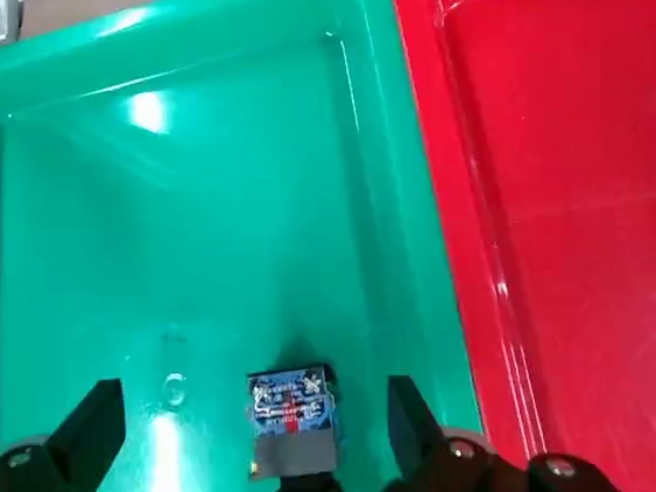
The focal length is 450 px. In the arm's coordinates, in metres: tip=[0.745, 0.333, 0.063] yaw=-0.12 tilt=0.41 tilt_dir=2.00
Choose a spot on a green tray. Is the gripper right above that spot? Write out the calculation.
Green tray: at (51, 234)
Going straight down, the gripper lands at: (281, 373)
Error right in the picture ≈ -0.137 m
Error up in the picture ≈ 0.070 m
Picture right, in the arm's axes = (cos(yaw), sin(yaw)) = (cos(-0.12), sin(-0.12)) = (0.993, -0.120)
Picture up, in the arm's axes = (-sin(yaw), cos(yaw)) = (0.120, 0.993)
Move = error right × picture right + error up × picture up = -0.137 × (0.993, -0.120) + 0.070 × (0.120, 0.993) = (-0.128, 0.086) m
Goal = tip + move = (0.745, 0.333) + (-0.128, 0.086) = (0.617, 0.419) m
Length of the move = √((-0.128)² + 0.086²) = 0.154 m
Lined up (within 0.02 m)? 0.154 ≥ 0.02, so no
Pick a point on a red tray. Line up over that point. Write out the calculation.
Red tray: at (563, 175)
Going straight down, the gripper lands at: (281, 373)
Error right in the picture ≈ 0.124 m
Error up in the picture ≈ 0.083 m
Picture right, in the arm's axes = (cos(yaw), sin(yaw)) = (cos(-0.12), sin(-0.12)) = (0.993, -0.120)
Picture up, in the arm's axes = (-sin(yaw), cos(yaw)) = (0.120, 0.993)
Move = error right × picture right + error up × picture up = 0.124 × (0.993, -0.120) + 0.083 × (0.120, 0.993) = (0.133, 0.068) m
Goal = tip + move = (0.745, 0.333) + (0.133, 0.068) = (0.878, 0.401) m
Length of the move = √(0.133² + 0.068²) = 0.149 m
Lined up already (within 0.02 m)? 0.149 ≥ 0.02, so no
